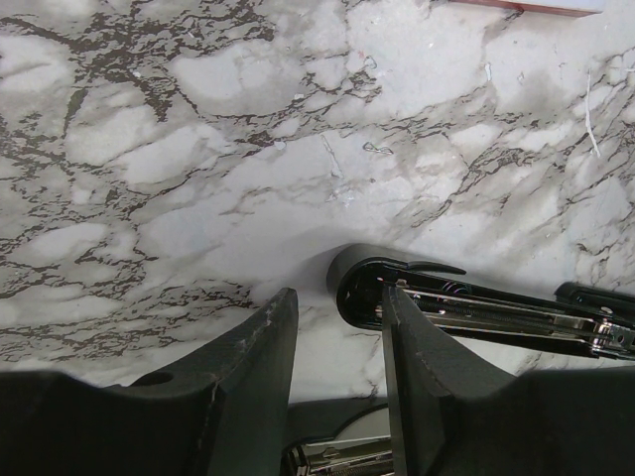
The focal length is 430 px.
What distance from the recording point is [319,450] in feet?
0.55

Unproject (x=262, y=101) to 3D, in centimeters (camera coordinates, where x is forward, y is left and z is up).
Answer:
(14.6, 1.8, 4.5)

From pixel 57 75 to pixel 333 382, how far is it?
0.15m

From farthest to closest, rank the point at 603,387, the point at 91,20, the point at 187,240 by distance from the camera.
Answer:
the point at 187,240, the point at 91,20, the point at 603,387

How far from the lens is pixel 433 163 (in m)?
0.17

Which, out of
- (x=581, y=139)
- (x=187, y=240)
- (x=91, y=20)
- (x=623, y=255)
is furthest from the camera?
(x=623, y=255)

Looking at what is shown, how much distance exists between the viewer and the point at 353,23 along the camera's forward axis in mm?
147

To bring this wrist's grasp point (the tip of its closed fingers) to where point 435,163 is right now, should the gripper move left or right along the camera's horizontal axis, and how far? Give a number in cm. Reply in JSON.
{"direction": "right", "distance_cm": 4.0}

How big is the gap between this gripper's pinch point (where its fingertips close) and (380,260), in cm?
2.2

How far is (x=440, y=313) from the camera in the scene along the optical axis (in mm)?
164

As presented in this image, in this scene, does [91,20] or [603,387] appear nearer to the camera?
[603,387]

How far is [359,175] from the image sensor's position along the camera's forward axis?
16.4 cm

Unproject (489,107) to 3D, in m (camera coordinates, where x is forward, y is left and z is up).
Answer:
(0.172, -0.071, 0.054)

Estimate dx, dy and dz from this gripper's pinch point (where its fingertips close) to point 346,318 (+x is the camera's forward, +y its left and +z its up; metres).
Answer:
(0.012, -0.003, -0.010)

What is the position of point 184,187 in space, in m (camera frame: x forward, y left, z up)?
(0.147, 0.044, 0.017)

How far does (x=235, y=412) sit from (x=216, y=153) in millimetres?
98

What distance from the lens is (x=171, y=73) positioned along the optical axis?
136mm

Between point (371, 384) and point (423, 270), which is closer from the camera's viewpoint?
point (423, 270)

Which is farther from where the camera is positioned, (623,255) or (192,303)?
(623,255)

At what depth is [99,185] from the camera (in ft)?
0.46

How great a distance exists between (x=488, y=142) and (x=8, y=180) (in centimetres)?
16.9

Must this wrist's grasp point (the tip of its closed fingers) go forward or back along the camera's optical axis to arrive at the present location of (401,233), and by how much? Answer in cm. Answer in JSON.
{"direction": "forward", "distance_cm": 2.8}

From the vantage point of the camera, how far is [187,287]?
0.515 ft

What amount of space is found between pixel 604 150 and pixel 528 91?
0.06m

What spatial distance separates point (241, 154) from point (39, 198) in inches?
2.39

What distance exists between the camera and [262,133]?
14.9cm

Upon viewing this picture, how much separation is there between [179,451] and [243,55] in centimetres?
12.1
